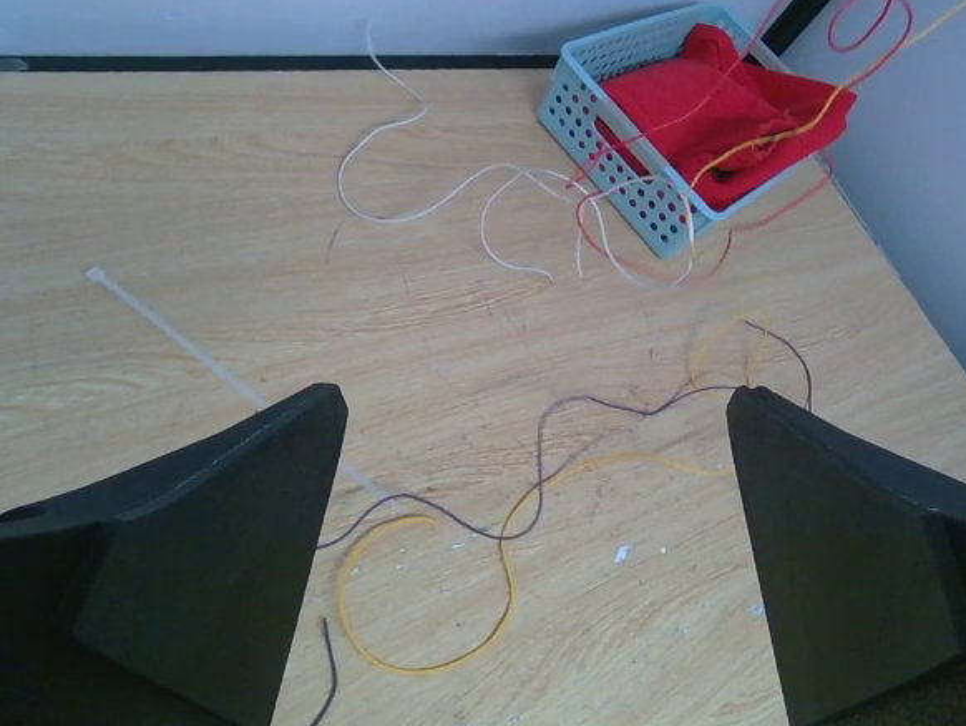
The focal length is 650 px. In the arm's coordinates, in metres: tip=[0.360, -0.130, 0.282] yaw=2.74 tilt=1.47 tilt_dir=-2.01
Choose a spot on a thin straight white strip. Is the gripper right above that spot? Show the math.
Thin straight white strip: at (97, 276)
Going straight down, the gripper lands at: (332, 610)
Offset right in the image ≈ -0.172 m
Offset up in the image ≈ 0.176 m
Image right, in the arm's axes = (cos(yaw), sin(yaw)) = (cos(2.74), sin(2.74)) = (-0.920, 0.391)
Image up, in the arm's axes = (-sin(yaw), cos(yaw)) = (-0.391, -0.920)
Move = offset right · image right + offset up · image up = -0.172 · (-0.920, 0.391) + 0.176 · (-0.391, -0.920) = (0.089, -0.229) m
New position = tip + move = (0.360, -0.130) + (0.089, -0.229) = (0.449, -0.359) m
Length of the move = √(0.089² + (-0.229)²) = 0.246 m
Lined up (within 0.02 m)? 0.246 ≥ 0.02, so no
